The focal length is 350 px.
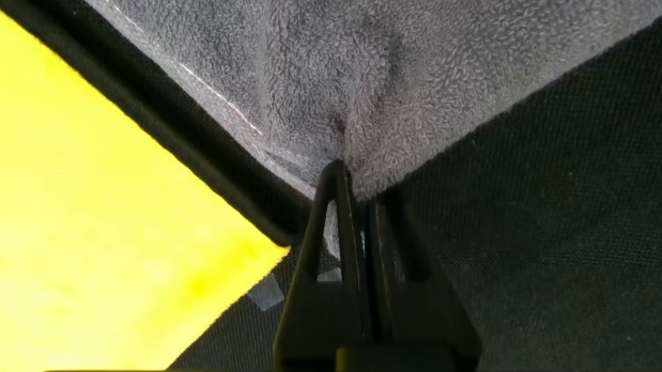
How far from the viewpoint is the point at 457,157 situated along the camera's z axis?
12.9cm

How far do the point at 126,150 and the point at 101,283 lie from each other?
71mm

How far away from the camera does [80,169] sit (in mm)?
135

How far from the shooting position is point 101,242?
0.487 ft

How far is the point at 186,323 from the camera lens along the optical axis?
161mm

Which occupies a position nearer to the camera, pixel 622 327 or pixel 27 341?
pixel 622 327

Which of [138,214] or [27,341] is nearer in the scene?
[138,214]

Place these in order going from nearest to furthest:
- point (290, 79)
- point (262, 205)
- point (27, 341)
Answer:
point (290, 79) < point (262, 205) < point (27, 341)

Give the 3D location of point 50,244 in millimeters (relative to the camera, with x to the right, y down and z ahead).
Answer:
(-125, 26, 151)

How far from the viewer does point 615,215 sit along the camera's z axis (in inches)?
5.22

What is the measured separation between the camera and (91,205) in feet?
0.464

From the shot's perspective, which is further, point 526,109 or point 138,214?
point 138,214

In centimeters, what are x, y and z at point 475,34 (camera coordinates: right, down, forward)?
(4.2, -4.4, 10.1)

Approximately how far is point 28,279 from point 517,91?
221 millimetres

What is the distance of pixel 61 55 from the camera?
0.118 meters

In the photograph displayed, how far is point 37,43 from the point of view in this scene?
11.7 centimetres

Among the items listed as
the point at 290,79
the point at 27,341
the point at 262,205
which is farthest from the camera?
the point at 27,341

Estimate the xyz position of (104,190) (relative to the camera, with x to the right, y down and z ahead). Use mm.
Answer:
(-93, 2, 138)

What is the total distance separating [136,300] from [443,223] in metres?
0.144

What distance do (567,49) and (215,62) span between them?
108 mm

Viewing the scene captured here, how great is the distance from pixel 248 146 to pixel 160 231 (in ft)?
0.184

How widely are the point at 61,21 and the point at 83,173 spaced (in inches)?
2.20

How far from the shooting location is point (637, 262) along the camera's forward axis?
0.140 metres
